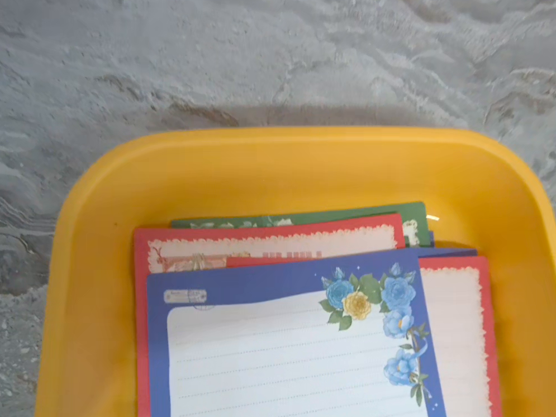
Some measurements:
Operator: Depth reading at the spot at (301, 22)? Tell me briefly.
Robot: It's about 30.7 cm away.
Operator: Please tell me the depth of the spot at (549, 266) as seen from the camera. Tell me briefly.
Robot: The spot at (549, 266) sits about 17.5 cm away.
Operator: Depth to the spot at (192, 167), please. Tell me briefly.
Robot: 20.4 cm.
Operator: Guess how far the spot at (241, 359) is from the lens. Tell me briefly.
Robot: I'd estimate 22.1 cm.
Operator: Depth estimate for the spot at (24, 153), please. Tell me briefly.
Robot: 27.1 cm.
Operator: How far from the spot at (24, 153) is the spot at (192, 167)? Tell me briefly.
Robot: Approximately 13.4 cm.
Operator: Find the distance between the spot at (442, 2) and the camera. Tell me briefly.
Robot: I'd say 31.4 cm.
